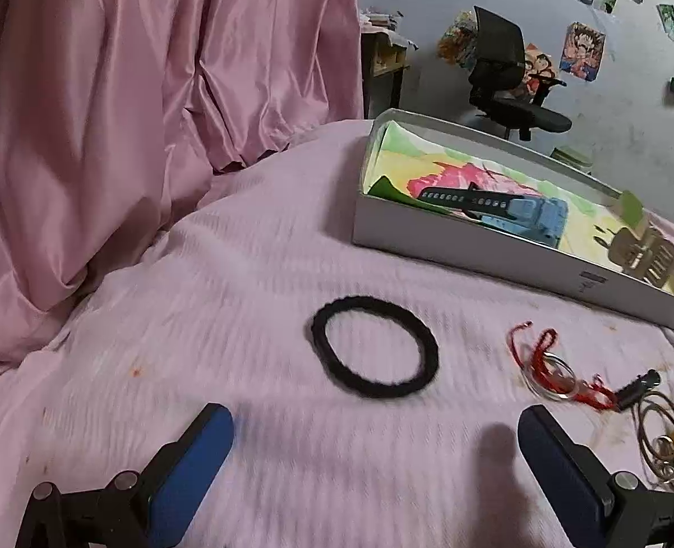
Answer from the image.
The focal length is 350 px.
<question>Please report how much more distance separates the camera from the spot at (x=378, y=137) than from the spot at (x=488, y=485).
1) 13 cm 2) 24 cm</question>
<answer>2)</answer>
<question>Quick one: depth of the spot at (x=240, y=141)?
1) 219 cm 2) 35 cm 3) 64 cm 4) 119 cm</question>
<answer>3)</answer>
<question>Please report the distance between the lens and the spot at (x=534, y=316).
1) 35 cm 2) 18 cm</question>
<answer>2)</answer>
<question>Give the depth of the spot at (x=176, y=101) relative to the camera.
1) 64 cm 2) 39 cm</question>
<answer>2)</answer>
